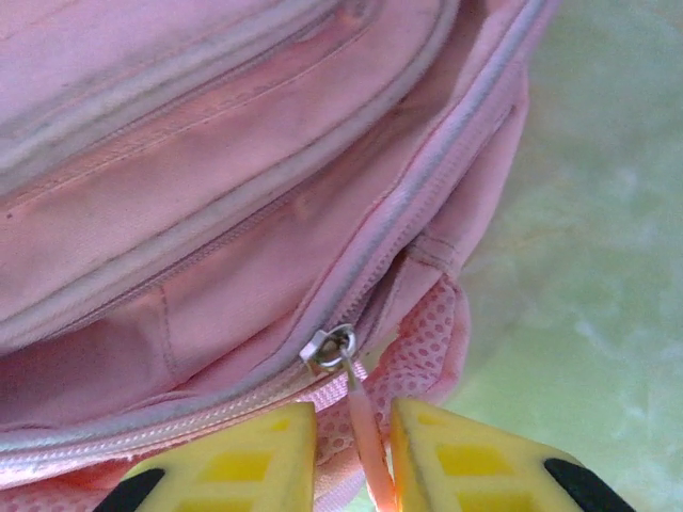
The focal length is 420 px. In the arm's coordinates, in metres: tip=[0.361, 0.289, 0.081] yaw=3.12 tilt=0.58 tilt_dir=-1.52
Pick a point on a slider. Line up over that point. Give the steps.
Slider: pixel (329, 349)
Going straight down, the gripper lands at: (352, 417)
Offset right in the image ≈ -0.006 m
Offset up in the image ≈ 0.015 m
Image right, in the arm's axes = (cos(yaw), sin(yaw)) = (cos(3.12), sin(3.12)) = (-1.000, 0.022)
Image up, in the arm's axes = (-sin(yaw), cos(yaw)) = (-0.022, -1.000)
Move = offset right * image right + offset up * image up = -0.006 * (-1.000, 0.022) + 0.015 * (-0.022, -1.000) = (0.006, -0.015) m
New position = tip + move = (0.361, 0.289) + (0.006, -0.015) = (0.367, 0.274) m
Distance to move = sqrt(0.006^2 + (-0.015)^2) = 0.016 m
Lined up to begin with (within 0.02 m)? 0.016 < 0.02, so yes
